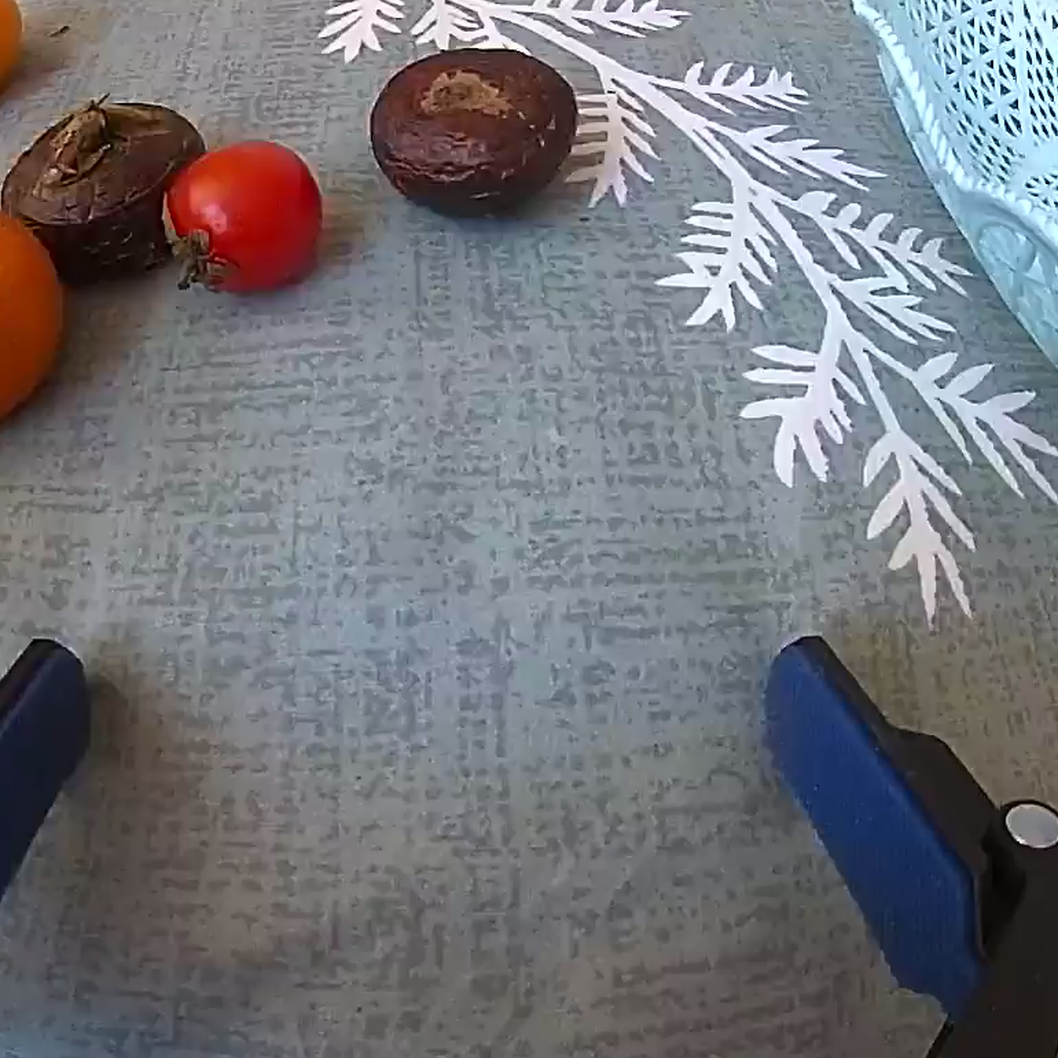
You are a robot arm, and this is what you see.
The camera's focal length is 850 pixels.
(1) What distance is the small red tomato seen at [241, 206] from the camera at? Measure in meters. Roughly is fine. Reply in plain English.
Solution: From the viewpoint of this photo, the small red tomato seen at [241, 206] is 0.14m away.
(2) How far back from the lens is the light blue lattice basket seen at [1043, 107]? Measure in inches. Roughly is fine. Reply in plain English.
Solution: The camera is separated from the light blue lattice basket seen at [1043, 107] by 7in.
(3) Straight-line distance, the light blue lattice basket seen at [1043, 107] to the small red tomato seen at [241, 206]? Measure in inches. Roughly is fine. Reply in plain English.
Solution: Measured in 3D, the distance from the light blue lattice basket seen at [1043, 107] to the small red tomato seen at [241, 206] is 8in.
